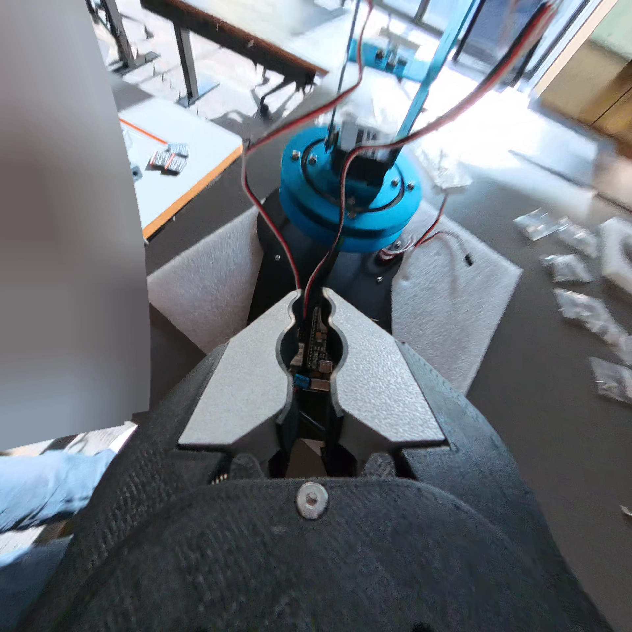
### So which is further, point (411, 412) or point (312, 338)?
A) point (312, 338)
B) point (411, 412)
A

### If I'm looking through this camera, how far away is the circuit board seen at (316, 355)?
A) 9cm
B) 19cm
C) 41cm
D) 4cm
B

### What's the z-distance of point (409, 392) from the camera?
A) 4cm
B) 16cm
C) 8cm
C

